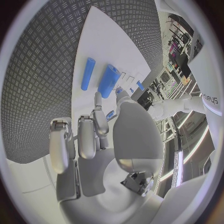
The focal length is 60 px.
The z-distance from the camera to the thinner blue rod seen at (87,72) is nine centimetres.
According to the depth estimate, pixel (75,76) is ten centimetres from the camera.
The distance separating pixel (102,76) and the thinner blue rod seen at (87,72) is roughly five centimetres.
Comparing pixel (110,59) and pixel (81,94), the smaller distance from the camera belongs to pixel (110,59).
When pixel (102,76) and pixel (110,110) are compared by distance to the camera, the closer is pixel (102,76).
